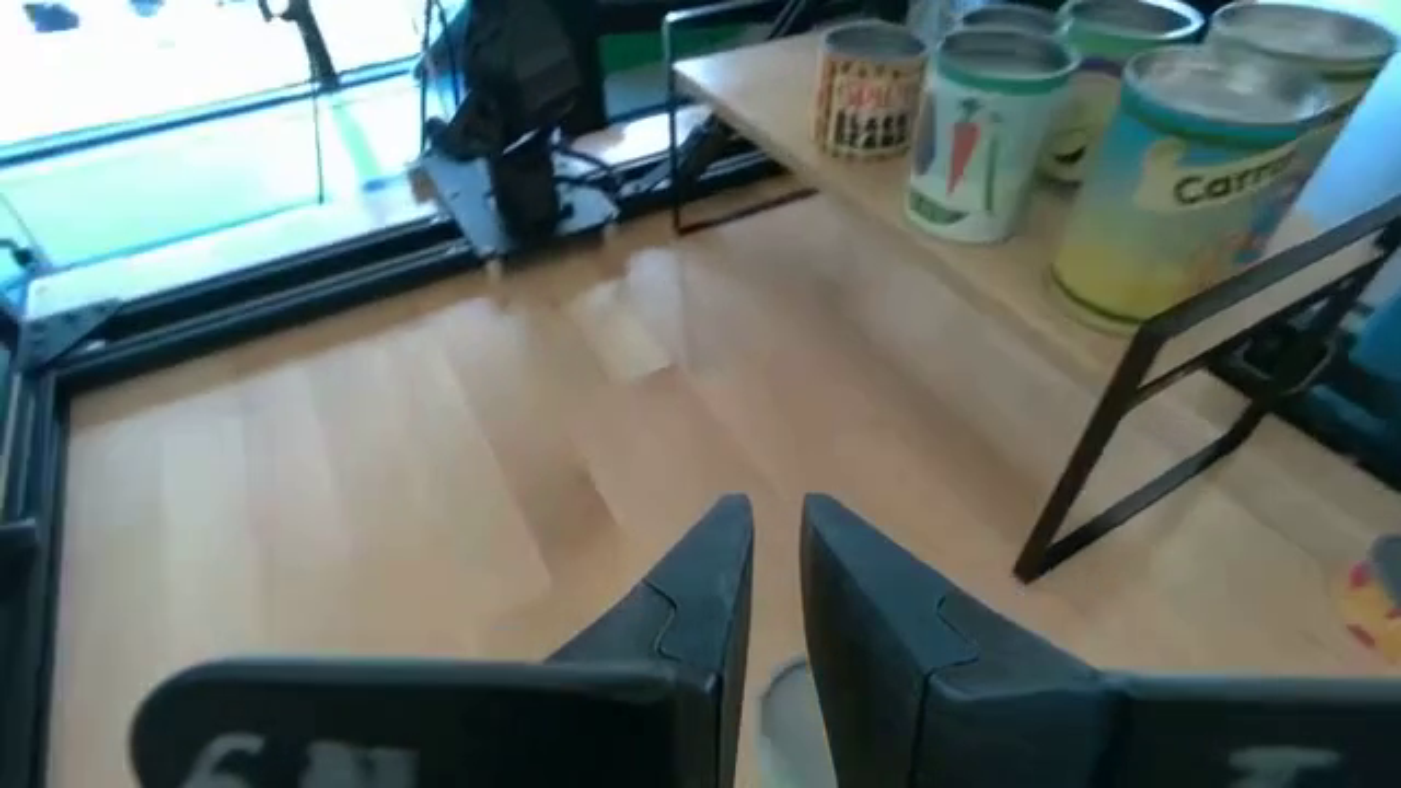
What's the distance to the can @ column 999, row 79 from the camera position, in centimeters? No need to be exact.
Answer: 31
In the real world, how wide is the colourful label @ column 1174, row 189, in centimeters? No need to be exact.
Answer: 7
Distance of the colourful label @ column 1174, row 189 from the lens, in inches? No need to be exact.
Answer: 11
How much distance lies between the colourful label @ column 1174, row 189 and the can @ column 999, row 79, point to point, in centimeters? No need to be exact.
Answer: 9
